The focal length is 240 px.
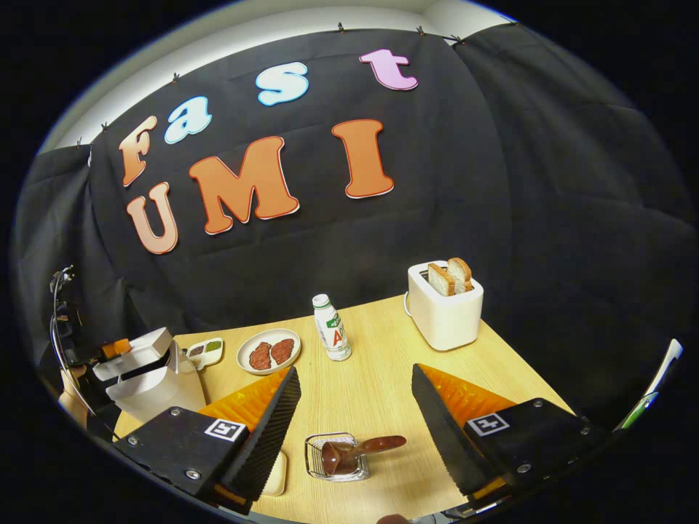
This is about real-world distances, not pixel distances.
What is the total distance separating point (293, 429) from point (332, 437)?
0.09 meters

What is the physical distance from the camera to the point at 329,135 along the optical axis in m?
0.67

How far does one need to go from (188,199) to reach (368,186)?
26.71 inches

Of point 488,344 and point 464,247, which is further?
point 464,247

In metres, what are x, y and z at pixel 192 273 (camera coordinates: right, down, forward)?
(-0.651, 0.050, 0.808)

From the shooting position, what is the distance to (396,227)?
78.7 centimetres

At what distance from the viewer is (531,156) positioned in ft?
1.78

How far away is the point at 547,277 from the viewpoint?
24.18 inches

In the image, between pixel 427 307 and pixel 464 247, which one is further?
pixel 464 247

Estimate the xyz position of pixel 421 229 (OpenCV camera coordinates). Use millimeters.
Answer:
(257, -131, 794)

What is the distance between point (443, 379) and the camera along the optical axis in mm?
111

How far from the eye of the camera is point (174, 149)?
2.035 feet

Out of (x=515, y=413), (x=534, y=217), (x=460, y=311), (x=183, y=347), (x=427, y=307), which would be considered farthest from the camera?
(x=183, y=347)

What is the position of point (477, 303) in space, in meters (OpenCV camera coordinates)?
(0.253, 0.092, 0.407)

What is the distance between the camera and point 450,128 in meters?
0.66

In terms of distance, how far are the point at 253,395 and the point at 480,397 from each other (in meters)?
0.12

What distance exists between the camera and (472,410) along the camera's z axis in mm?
74

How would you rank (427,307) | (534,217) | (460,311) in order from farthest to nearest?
(534,217) > (427,307) > (460,311)

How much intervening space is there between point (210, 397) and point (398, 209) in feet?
2.86

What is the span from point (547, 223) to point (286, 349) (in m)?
0.96

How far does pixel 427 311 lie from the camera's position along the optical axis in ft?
1.53

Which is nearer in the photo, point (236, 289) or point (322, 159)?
point (322, 159)

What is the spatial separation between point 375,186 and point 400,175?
97 mm
